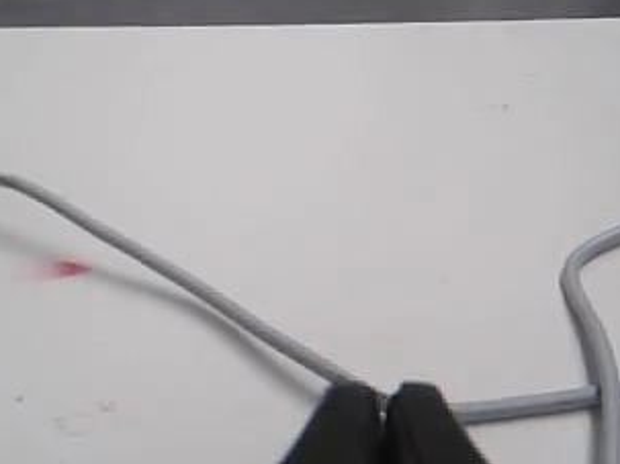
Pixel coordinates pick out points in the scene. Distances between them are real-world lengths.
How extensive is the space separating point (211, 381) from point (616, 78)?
32.5 centimetres

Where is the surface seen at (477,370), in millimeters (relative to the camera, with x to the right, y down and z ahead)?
(64, 53, 384)

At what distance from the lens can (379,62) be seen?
623 mm

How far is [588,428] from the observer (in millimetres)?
355

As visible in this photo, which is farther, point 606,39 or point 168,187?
point 606,39

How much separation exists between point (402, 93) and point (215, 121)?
0.359 feet

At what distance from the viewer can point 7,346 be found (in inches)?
16.53

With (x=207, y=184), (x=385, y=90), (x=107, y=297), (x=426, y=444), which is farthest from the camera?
(x=385, y=90)

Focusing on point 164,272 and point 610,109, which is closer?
point 164,272

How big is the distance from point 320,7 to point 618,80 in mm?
754

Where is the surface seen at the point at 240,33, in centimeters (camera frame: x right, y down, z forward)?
(-4.6, -13.2, 67.5)

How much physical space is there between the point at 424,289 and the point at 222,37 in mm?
305

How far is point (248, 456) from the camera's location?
0.357 m

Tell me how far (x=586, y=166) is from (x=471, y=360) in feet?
0.527

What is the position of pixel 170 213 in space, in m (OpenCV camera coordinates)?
(-0.067, -0.009, 0.495)

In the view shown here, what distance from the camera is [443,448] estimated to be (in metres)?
0.098

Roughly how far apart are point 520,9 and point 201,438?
40.00 inches

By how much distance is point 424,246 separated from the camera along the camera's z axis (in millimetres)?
456

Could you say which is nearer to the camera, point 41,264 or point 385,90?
point 41,264

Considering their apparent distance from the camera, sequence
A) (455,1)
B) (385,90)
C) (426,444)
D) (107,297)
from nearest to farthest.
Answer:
(426,444) → (107,297) → (385,90) → (455,1)

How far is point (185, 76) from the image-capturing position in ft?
2.053

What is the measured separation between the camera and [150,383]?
15.51 inches

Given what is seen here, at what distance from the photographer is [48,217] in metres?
0.499
